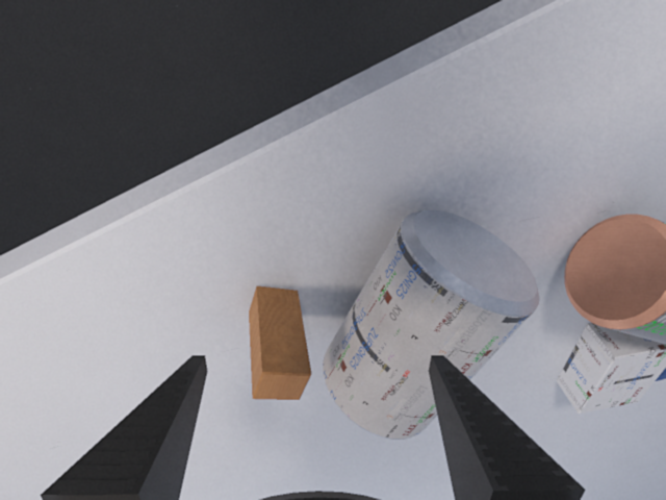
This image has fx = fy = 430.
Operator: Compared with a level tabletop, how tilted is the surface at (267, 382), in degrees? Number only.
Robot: 0
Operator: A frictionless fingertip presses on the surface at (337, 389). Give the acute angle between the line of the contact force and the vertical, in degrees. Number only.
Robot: 68
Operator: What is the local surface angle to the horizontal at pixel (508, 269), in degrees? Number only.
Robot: 90
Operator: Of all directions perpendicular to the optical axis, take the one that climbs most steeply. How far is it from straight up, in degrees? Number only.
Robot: 49
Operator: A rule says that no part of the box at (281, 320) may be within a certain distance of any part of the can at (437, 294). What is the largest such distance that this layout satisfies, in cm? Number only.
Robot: 2.1
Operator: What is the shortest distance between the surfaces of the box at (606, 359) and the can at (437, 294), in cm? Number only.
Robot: 13.6
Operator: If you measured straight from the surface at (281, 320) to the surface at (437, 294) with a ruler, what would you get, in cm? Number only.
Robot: 8.8
